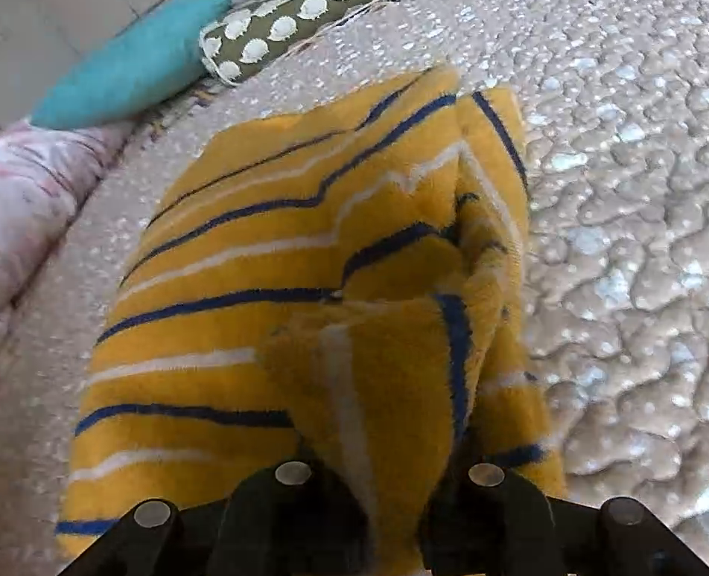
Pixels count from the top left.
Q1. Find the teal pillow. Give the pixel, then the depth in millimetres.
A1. [137, 62], 652 millimetres

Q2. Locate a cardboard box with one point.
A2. No cardboard box in this image.

